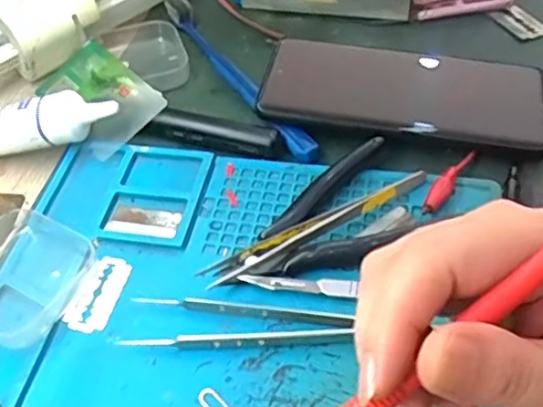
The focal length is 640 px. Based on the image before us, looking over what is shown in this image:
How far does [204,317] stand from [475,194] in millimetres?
156

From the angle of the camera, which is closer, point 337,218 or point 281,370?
point 281,370

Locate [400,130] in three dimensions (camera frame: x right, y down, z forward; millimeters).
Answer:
(72, -41, 360)

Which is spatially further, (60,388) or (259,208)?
(259,208)

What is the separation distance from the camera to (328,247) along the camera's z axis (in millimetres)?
311

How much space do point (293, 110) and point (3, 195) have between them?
6.90 inches

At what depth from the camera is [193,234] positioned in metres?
0.337

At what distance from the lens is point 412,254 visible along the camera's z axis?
19.2 cm

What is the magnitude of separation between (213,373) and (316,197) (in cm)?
11.4

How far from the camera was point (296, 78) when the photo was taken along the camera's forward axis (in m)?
0.390

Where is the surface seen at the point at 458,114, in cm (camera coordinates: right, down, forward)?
(10.5, -5.0, 35.9)

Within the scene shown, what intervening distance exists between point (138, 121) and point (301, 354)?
0.180 m

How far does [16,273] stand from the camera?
32.0 centimetres

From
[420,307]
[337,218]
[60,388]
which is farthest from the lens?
[337,218]

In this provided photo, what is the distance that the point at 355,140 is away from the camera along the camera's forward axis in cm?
36.6

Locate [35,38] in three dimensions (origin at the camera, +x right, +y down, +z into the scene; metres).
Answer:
(-0.151, -0.106, 0.405)

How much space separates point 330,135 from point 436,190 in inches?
2.76

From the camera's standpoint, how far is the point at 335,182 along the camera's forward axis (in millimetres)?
351

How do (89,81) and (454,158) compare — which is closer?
(454,158)

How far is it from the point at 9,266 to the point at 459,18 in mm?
335

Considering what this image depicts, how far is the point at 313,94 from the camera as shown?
1.250 feet

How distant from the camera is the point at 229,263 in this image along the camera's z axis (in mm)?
314

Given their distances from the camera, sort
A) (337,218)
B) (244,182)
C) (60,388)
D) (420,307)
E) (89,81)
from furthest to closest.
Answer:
1. (89,81)
2. (244,182)
3. (337,218)
4. (60,388)
5. (420,307)
